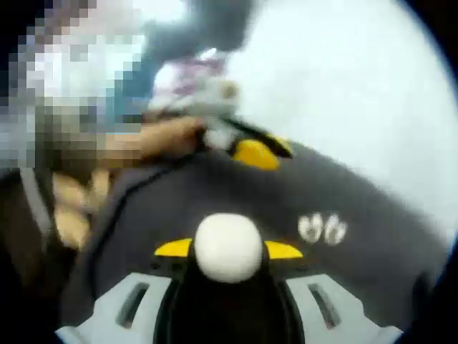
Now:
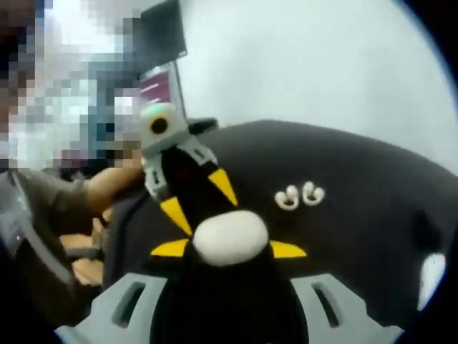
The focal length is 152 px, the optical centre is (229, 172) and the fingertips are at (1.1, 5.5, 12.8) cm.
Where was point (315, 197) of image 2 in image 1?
[335, 236]
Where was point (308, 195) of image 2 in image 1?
[330, 232]
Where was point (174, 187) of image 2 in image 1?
[200, 172]
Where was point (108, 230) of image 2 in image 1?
[111, 195]
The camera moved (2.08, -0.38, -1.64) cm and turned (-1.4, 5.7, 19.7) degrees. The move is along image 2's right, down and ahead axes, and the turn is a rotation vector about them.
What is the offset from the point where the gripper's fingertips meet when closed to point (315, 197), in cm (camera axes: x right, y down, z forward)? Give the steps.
Match in image 1: (335, 236)
Lens distortion: too large to triangulate
Estimated depth ≈ 15.8 cm
Right of the camera ≈ 10.2 cm
Down from the camera ≈ 3.0 cm
From the fingertips = (right, down, depth) - fingertips = (10.2, 3.0, 15.8) - (1.1, 5.5, 12.8) = (9.1, -2.5, 3.0) cm
Between the fingers? no
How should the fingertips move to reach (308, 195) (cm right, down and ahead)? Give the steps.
Match in image 1: (330, 232)
Lens distortion: too large to triangulate
Estimated depth ≈ 16.0 cm
Right of the camera ≈ 9.3 cm
Down from the camera ≈ 2.7 cm
From the fingertips = (right, down, depth) - fingertips = (9.3, 2.7, 16.0) - (1.1, 5.5, 12.8) = (8.2, -2.8, 3.2) cm
Between the fingers? no
